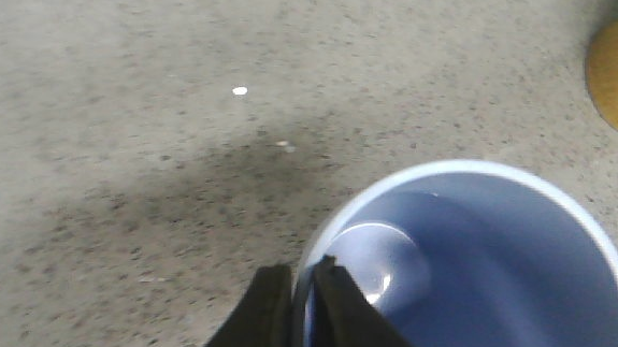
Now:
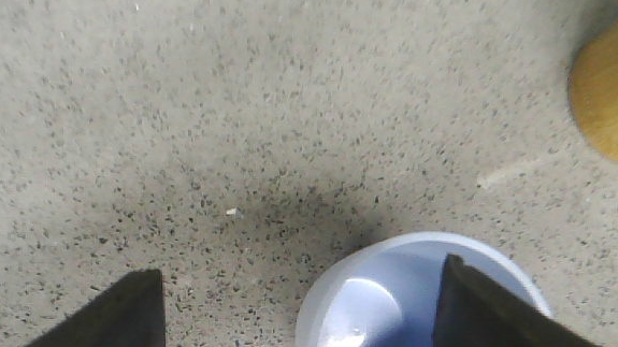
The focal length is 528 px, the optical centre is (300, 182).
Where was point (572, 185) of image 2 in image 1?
[584, 149]
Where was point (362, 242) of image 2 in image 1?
hidden
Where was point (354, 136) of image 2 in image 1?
[399, 88]
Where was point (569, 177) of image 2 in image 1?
[581, 142]
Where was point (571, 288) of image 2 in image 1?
hidden
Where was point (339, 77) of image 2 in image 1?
[389, 35]
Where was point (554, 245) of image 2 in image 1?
hidden
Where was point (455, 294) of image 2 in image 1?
on the gripper
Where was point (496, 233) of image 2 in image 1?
hidden
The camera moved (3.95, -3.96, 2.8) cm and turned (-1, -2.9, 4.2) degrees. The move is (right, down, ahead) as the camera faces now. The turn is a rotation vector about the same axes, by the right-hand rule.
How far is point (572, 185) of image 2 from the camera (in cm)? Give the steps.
In image 1: (584, 149)
Lens distortion: small
Without the rotation = (584, 149) rotated by (1, 2.9, -4.2) degrees = (616, 116)
Disparity in y = 116 - 185 = -69 px
Pixels from centre = 116 - 182 = -66 px
Depth = (focal length × move down - pixels from centre × move ahead) / disparity = (528 × (-3.96) - (-66) × 2.8) / (-69) = (-2090.88 - (-184.8)) / (-69) = -1906.08 / (-69) = 27.6 cm
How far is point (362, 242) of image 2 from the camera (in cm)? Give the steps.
In image 1: hidden, so can't triangulate
Depth by eye ≈ 25.9 cm
